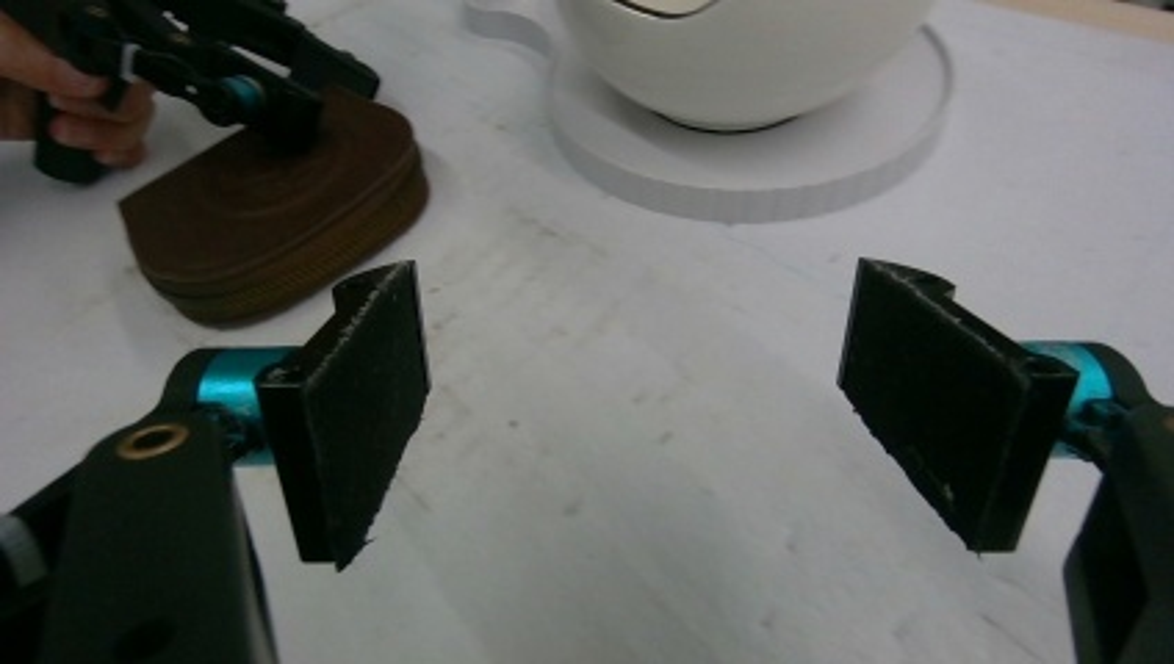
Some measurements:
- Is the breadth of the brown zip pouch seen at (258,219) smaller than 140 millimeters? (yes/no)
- Yes
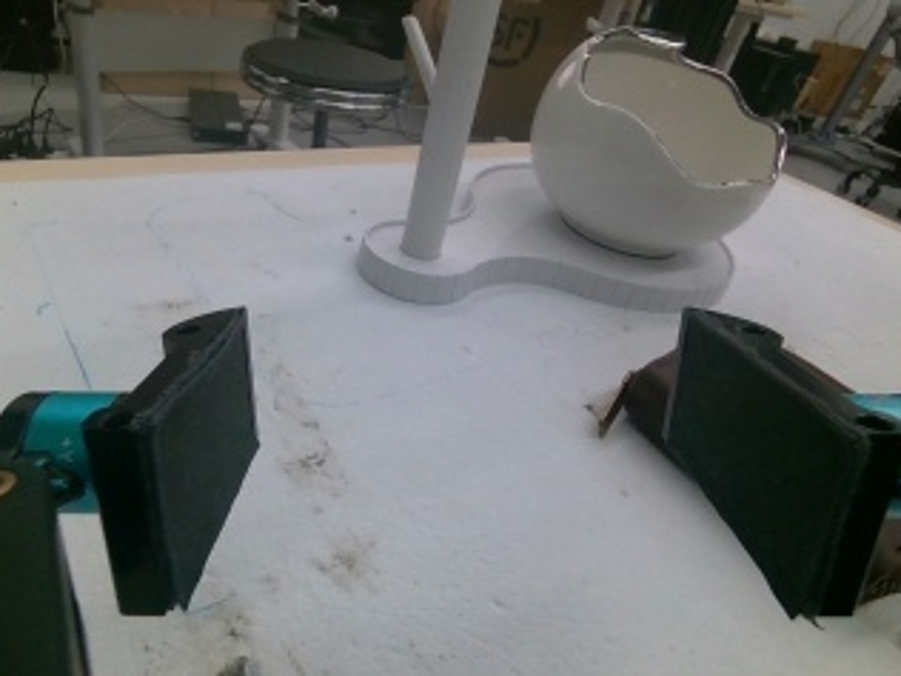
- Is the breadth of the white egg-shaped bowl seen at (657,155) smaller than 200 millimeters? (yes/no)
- Yes
